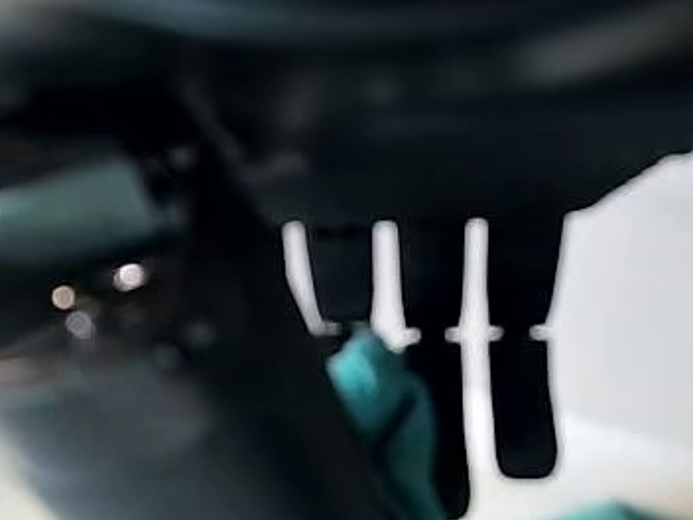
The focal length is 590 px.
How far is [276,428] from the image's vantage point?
61 millimetres

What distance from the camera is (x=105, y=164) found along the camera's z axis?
56 mm

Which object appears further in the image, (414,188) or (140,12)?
(414,188)

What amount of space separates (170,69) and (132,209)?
0.48 inches

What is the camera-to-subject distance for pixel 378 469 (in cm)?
10.0

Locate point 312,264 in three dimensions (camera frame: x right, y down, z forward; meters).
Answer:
(-0.007, 0.001, 0.136)

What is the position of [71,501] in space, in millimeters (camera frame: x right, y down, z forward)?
(-29, 25, 64)

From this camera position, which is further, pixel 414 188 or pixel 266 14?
pixel 414 188

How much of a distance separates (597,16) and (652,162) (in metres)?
0.022

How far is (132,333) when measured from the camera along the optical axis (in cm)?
5.6

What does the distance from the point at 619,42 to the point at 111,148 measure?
0.143 ft

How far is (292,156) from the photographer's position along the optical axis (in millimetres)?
64

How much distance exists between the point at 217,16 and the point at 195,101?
0.033ft

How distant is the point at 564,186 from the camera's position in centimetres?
7.2

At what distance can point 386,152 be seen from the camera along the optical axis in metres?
0.064

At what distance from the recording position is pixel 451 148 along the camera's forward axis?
63mm

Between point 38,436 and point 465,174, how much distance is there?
51mm

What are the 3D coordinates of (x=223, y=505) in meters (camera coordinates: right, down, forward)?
(-0.013, 0.026, 0.063)

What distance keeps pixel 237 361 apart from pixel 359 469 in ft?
0.087

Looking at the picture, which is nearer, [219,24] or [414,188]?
[219,24]

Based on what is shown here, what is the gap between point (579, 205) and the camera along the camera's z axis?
79mm
